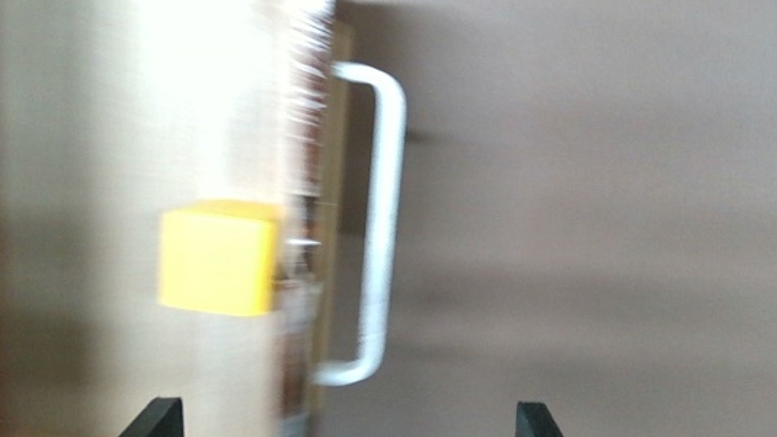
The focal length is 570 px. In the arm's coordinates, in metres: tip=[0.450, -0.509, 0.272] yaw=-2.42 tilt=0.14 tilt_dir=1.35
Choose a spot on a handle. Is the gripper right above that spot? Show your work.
Handle: at (390, 98)
Spot straight below the gripper: (415, 218)
Error right in the picture ≈ -0.003 m
Error up in the picture ≈ 0.091 m
Picture right, in the arm's axes = (cos(yaw), sin(yaw)) = (cos(-2.42), sin(-2.42)) = (-0.751, -0.661)
Picture up, in the arm's axes = (-sin(yaw), cos(yaw)) = (0.661, -0.751)
Move = error right · picture right + error up · picture up = -0.003 · (-0.751, -0.661) + 0.091 · (0.661, -0.751) = (0.062, -0.066) m
New position = tip + move = (0.450, -0.509) + (0.062, -0.066) = (0.512, -0.575) m
Distance to move = √(0.062² + (-0.066)²) = 0.091 m
Lined up (within 0.02 m)? 0.091 ≥ 0.02, so no
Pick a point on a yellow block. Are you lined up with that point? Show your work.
Yellow block: at (218, 245)
Spot straight below the gripper: (415, 218)
Error right in the picture ≈ -0.084 m
Error up in the picture ≈ 0.022 m, after correcting for the viewing angle (in raw pixels, the point is below the landing spot)
Picture right, in the arm's axes = (cos(yaw), sin(yaw)) = (cos(-2.42), sin(-2.42)) = (-0.751, -0.661)
Picture up, in the arm's axes = (-sin(yaw), cos(yaw)) = (0.661, -0.751)
Move = error right · picture right + error up · picture up = -0.084 · (-0.751, -0.661) + 0.022 · (0.661, -0.751) = (0.078, 0.039) m
New position = tip + move = (0.450, -0.509) + (0.078, 0.039) = (0.528, -0.470) m
Distance to move = √(0.078² + 0.039²) = 0.087 m
Lined up (within 0.02 m)? 0.087 ≥ 0.02, so no
